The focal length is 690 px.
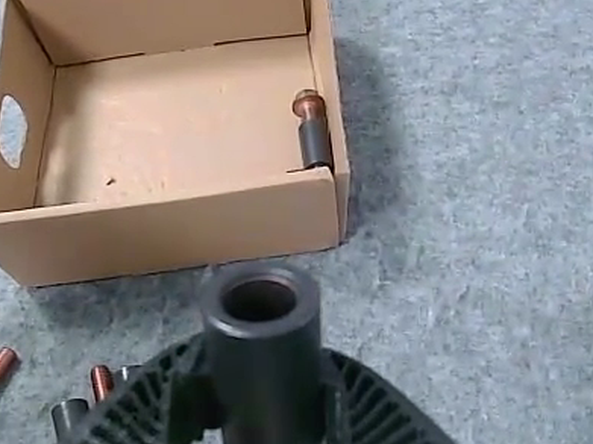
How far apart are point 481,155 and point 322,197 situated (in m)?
0.121

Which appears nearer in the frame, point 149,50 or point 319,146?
point 319,146

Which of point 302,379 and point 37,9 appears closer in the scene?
point 302,379

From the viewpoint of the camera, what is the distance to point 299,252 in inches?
15.14

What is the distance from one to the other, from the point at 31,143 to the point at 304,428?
0.362 metres

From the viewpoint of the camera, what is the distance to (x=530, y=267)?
36.4 centimetres

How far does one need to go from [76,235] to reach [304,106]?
15.7 cm

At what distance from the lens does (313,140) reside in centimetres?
40.6

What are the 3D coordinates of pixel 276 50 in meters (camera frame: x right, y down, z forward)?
(-0.013, -0.116, 0.473)

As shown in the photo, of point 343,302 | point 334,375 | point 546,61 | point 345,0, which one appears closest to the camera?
point 334,375

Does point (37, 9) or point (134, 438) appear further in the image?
point (37, 9)

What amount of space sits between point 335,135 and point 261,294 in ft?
0.821

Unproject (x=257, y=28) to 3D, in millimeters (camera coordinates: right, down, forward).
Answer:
(-26, -131, 470)

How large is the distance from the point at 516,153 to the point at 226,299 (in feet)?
1.060

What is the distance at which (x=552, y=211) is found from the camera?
0.381m

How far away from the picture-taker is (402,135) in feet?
1.390

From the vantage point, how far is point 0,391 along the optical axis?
363 millimetres

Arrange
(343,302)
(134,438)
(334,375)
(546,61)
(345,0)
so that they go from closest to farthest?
(134,438), (334,375), (343,302), (546,61), (345,0)

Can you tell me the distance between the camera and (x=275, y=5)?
456 millimetres

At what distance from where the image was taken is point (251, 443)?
0.125 metres

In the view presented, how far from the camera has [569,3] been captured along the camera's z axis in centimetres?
46.6

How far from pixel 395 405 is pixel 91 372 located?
0.274 metres

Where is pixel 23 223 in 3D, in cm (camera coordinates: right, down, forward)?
(-13.3, 0.1, 33.9)
